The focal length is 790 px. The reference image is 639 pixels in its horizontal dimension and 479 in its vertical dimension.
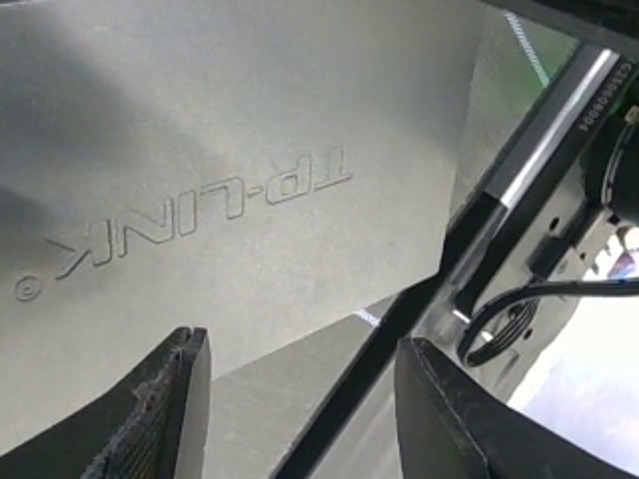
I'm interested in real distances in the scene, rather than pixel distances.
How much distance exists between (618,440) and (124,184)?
0.46m

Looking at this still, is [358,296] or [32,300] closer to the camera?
[32,300]

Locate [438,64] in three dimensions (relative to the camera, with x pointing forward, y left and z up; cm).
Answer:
(19.6, -3.0, 4.4)

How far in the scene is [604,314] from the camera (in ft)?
1.32

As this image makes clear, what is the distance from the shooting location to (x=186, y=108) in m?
0.15

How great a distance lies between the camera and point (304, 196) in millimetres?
186

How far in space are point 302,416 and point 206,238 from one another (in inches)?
4.77

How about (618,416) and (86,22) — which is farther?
(618,416)

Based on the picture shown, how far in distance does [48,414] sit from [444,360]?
0.291 feet

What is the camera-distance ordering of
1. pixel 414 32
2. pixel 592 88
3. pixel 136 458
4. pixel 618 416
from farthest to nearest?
pixel 618 416 → pixel 592 88 → pixel 414 32 → pixel 136 458

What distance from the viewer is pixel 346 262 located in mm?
208

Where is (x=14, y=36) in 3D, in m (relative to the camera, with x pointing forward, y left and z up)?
(0.125, 0.049, 0.032)

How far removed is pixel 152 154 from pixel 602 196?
0.21 metres

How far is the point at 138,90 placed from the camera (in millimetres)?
145

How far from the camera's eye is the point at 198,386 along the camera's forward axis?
13.2 centimetres

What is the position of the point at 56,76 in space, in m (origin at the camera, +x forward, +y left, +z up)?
(0.133, 0.045, 0.028)

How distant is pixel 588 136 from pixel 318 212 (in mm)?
148

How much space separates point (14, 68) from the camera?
0.13 meters

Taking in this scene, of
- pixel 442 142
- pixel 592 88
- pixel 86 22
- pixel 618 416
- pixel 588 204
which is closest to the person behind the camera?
pixel 86 22

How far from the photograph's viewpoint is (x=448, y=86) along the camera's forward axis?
20.3 cm

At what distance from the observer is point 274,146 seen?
173 mm

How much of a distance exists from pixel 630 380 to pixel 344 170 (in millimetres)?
358

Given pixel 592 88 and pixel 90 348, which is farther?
pixel 592 88
